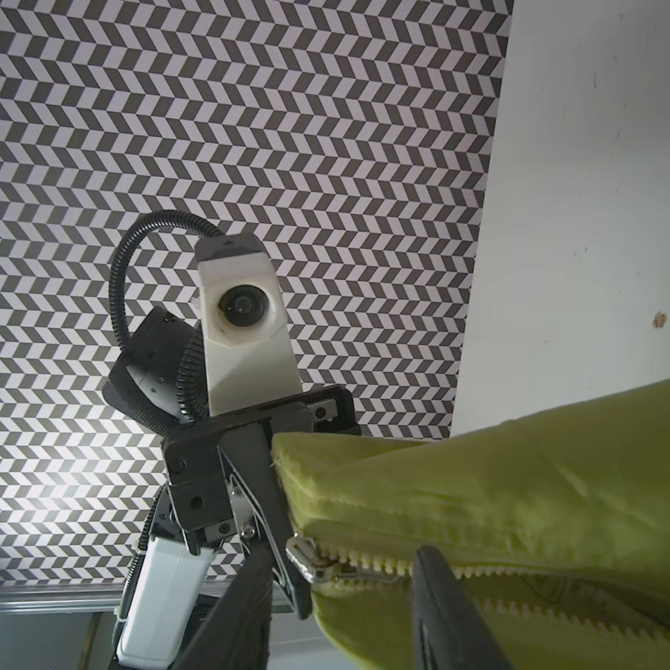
Nearest to the fingers out of the pale zipper teeth seen at (498,571) and the silver zipper slider seen at (308,560)?
The silver zipper slider.

